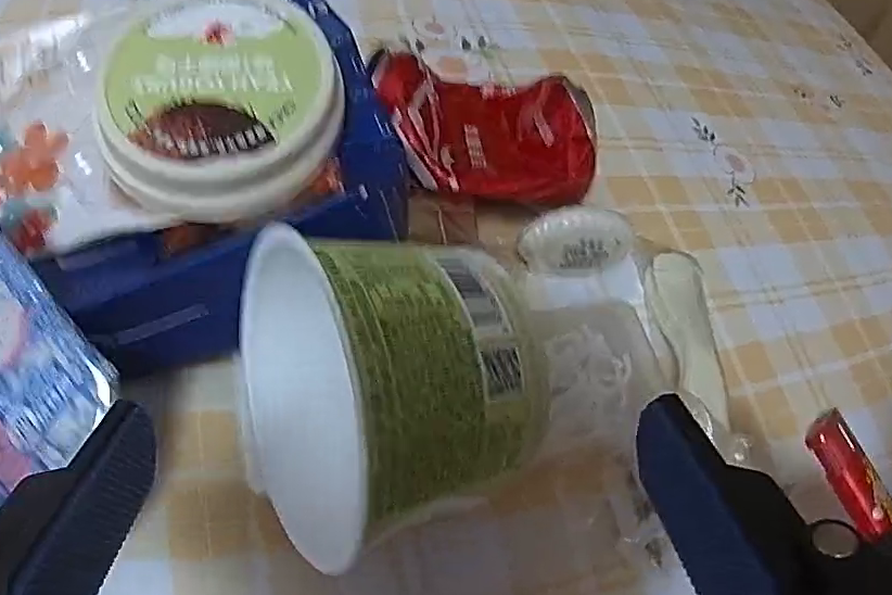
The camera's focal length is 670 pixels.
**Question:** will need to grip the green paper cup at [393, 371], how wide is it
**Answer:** 6.5 cm

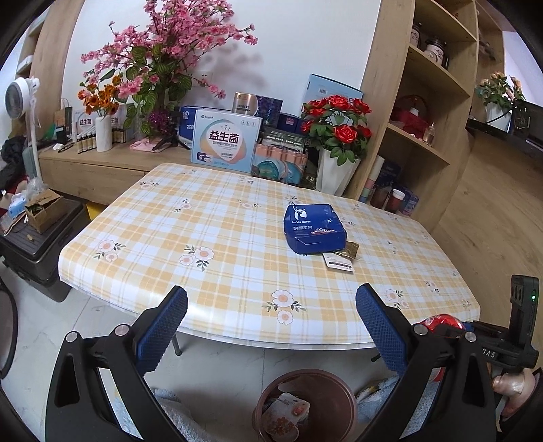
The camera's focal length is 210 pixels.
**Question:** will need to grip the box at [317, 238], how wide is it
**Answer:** 14.6 cm

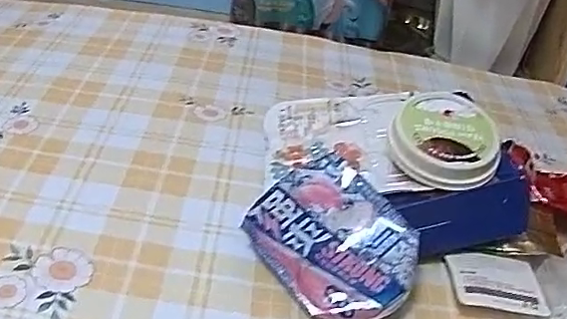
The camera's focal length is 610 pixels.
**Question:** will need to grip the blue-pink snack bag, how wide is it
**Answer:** 8.6 cm

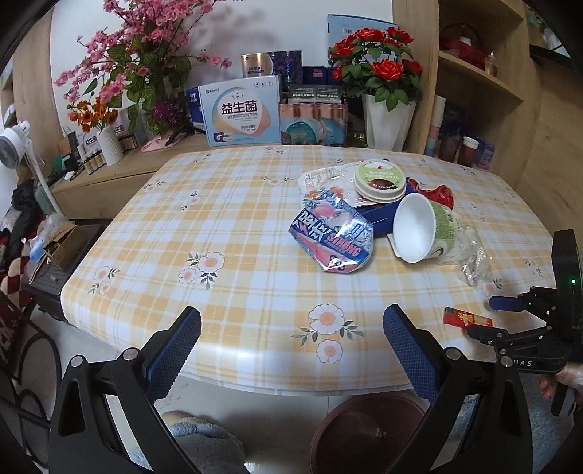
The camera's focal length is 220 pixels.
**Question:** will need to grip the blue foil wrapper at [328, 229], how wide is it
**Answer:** 8.7 cm

